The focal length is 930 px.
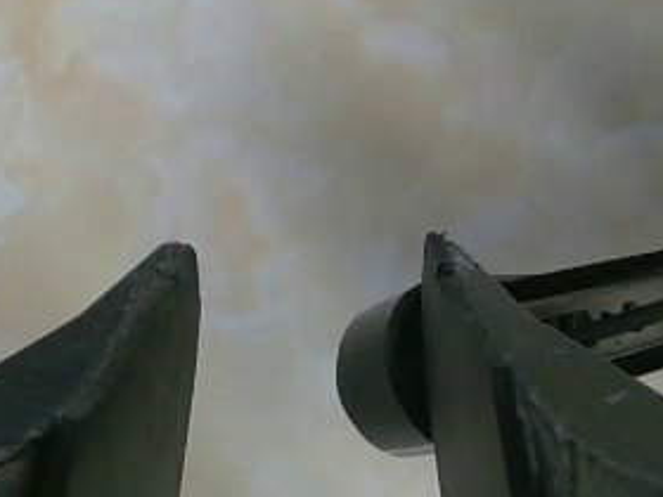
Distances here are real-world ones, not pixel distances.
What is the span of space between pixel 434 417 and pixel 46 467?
0.07 m

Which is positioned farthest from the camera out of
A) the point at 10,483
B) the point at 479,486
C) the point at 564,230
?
the point at 564,230

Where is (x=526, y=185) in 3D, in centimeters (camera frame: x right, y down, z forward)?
(5.4, -1.8, 25.8)

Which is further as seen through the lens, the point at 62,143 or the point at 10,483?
the point at 62,143

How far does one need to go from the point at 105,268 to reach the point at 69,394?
7.24 inches

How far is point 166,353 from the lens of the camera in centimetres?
11.9

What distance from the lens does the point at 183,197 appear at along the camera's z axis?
10.43 inches

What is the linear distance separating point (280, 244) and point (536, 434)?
0.612ft

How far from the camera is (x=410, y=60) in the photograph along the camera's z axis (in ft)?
0.86

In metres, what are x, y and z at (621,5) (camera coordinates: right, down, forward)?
(0.083, -0.069, 0.260)

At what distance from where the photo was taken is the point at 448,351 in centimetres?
11.8

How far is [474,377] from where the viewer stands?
10.0cm

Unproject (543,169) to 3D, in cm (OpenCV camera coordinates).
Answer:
(5.9, -2.2, 25.8)

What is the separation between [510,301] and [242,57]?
0.17 meters

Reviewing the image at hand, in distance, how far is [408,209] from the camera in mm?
260

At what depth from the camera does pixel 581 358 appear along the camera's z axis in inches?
3.80

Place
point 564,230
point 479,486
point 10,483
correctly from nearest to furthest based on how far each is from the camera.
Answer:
point 10,483 < point 479,486 < point 564,230

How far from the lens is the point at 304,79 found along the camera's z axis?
26.5 cm

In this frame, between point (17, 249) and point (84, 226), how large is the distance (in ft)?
0.07

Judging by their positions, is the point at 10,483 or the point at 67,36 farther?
the point at 67,36

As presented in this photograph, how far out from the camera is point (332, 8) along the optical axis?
26.6 cm

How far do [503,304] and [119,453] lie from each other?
0.156ft
